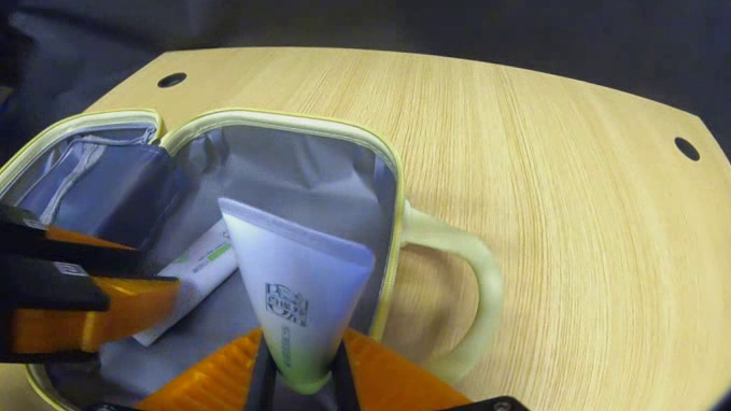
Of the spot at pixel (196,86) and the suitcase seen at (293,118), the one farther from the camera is the spot at pixel (196,86).
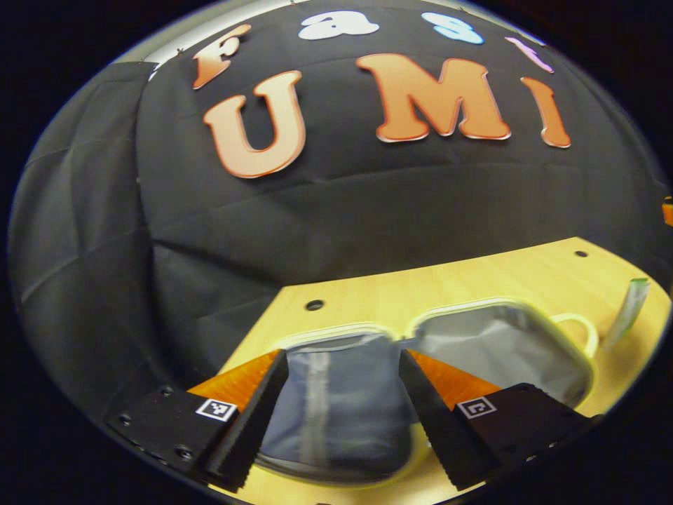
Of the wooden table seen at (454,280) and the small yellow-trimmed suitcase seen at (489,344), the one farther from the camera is the wooden table.
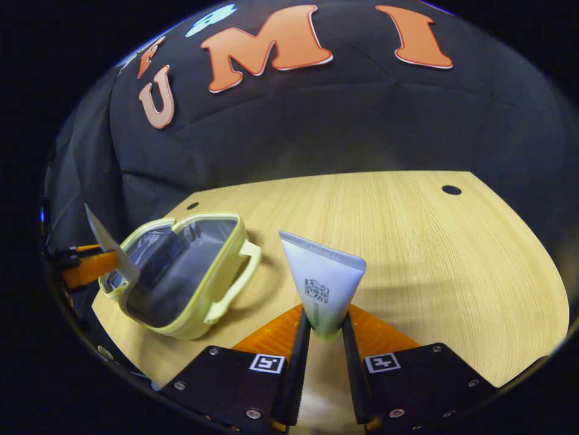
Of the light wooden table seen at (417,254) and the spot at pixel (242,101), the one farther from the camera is the spot at pixel (242,101).
